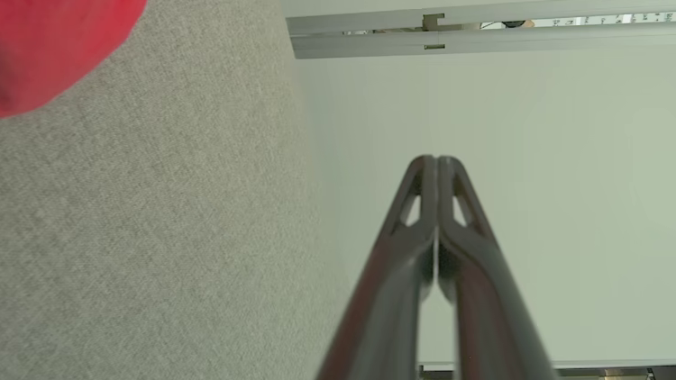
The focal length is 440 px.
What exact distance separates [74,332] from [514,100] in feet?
2.361

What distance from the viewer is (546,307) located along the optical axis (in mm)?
1063

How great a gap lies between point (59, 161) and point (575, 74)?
2.418ft

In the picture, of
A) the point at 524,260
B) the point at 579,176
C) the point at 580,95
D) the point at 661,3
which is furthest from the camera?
the point at 524,260

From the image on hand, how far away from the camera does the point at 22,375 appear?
6.91 inches

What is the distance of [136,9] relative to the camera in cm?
17.5

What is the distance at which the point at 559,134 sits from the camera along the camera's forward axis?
0.761m

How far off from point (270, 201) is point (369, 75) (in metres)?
0.485

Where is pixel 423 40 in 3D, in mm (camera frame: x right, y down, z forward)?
(143, -254, 713)

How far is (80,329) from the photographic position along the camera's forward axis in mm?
196

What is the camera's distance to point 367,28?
0.725 m

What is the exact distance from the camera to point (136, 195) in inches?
8.69

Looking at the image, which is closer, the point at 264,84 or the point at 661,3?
the point at 264,84

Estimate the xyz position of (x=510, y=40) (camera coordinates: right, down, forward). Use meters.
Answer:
(0.284, -0.249, 0.675)

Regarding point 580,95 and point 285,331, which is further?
point 580,95

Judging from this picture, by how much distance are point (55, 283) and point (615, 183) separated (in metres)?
0.898

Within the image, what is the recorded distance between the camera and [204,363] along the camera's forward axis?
0.272m

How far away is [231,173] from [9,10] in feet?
0.629

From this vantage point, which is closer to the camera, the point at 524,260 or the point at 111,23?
the point at 111,23

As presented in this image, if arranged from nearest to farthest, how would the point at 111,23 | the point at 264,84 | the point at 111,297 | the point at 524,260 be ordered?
the point at 111,23 < the point at 111,297 < the point at 264,84 < the point at 524,260

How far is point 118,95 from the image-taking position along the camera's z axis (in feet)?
0.683

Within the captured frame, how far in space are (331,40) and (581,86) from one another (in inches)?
17.55

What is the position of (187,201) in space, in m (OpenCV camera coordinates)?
(-0.078, 0.005, 0.255)
